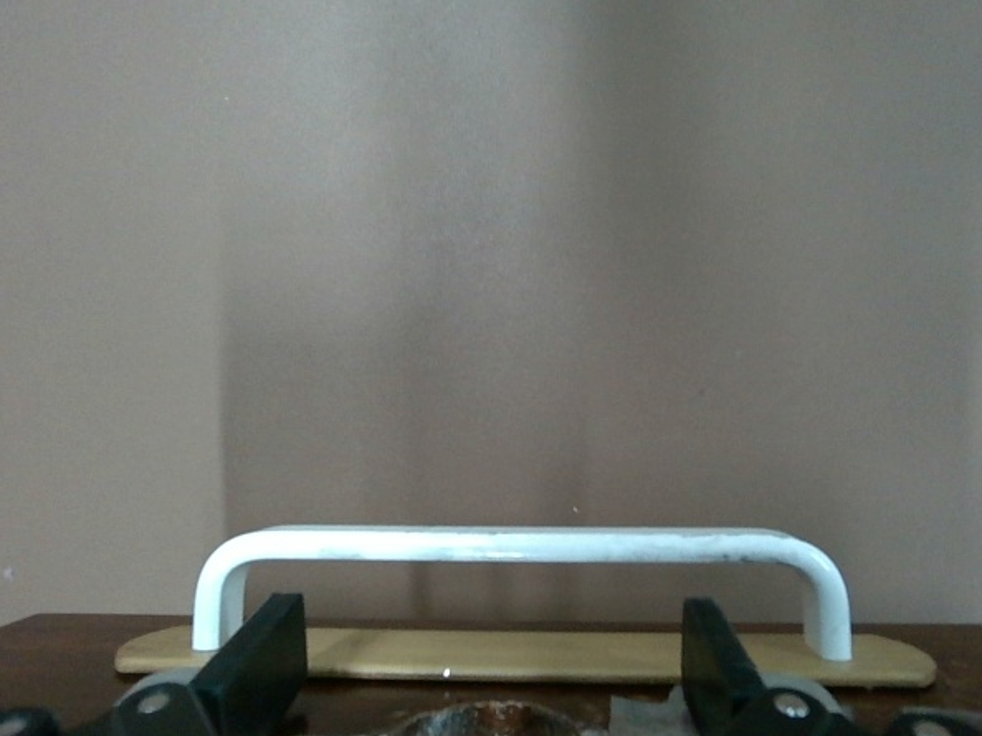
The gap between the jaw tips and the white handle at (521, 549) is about 26 mm.
